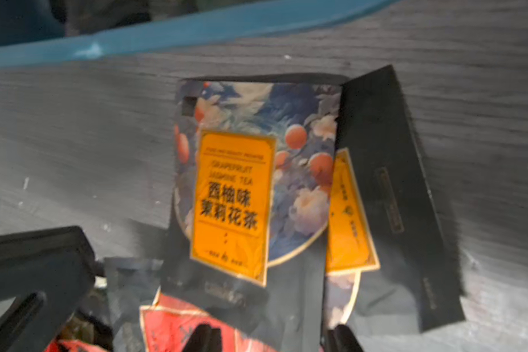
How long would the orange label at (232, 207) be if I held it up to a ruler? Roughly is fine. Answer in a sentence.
Tip to tip, the orange label at (232, 207) measures about 50 mm.
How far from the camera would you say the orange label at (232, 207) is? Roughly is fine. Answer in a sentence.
In camera coordinates, the orange label at (232, 207) has a depth of 145 mm.
